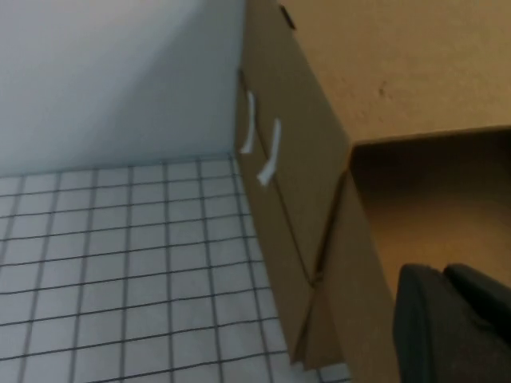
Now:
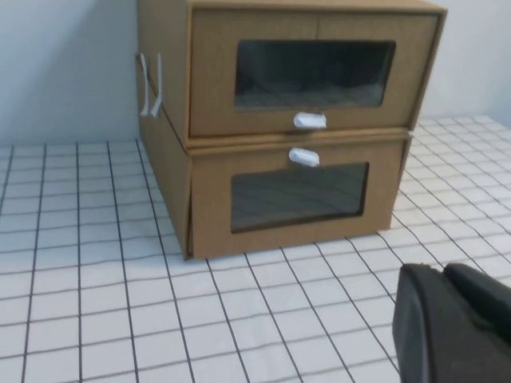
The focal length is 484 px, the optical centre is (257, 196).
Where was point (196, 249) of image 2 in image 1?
[307, 361]
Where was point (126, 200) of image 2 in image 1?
[220, 259]
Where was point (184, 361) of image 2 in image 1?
out of view
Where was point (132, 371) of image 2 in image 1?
out of view
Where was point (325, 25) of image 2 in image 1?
out of view
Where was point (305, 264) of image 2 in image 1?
out of view
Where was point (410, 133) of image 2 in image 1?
out of view
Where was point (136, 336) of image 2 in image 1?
out of view
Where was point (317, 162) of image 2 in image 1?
hidden
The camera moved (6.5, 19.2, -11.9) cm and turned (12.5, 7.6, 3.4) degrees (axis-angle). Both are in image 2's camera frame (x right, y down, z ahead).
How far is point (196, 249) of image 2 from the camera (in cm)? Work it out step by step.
Match in image 1: (307, 361)
Lens distortion: small
With the camera's turn undone = (307, 361) rotated by (-12.5, -7.6, -3.4) degrees = (258, 487)
Parallax in y = 487 - 249 = 238 px
Pixels from centre = 487 - 196 = 291 px
Depth = (focal length * move down - pixels from centre * move ahead) / parallax = (484 * 19.2 - 291 * (-11.9)) / 238 = (9292.8 - (-3462.9)) / 238 = 12755.7 / 238 = 53.6 cm
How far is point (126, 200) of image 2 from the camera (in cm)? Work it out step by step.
Match in image 1: (220, 259)
Lens distortion: small
With the camera's turn undone = (220, 259) rotated by (-12.5, -7.6, -3.4) degrees = (158, 378)
Parallax in y = 378 - 200 = 178 px
Pixels from centre = 378 - 196 = 182 px
Depth = (focal length * move down - pixels from centre * move ahead) / parallax = (484 * 19.2 - 182 * (-11.9)) / 178 = (9292.8 - (-2165.8)) / 178 = 11458.6 / 178 = 64.4 cm
